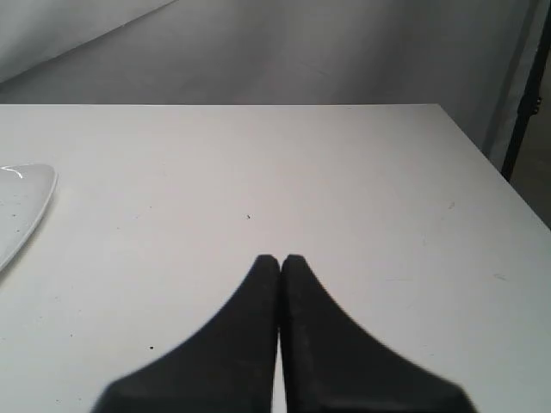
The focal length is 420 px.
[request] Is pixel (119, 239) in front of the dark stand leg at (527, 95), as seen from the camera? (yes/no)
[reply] Yes.
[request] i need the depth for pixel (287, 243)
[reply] Roughly 40.6 cm.
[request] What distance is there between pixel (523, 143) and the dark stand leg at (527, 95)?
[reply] It comes to 11.8 cm.
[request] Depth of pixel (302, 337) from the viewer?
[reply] About 7.4 cm from the camera.
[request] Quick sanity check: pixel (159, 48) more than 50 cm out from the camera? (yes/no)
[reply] Yes.
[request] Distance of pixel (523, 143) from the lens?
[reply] I'd say 94.3 cm.
